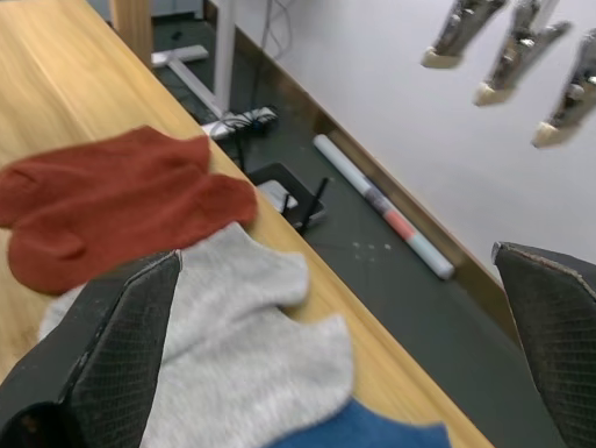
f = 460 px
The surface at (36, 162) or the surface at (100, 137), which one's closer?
the surface at (36, 162)

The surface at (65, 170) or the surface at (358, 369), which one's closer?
the surface at (358, 369)

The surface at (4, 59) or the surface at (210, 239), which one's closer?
the surface at (210, 239)

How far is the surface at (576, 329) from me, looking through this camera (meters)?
0.074 metres

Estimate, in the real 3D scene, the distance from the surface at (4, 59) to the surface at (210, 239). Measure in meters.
0.374 metres

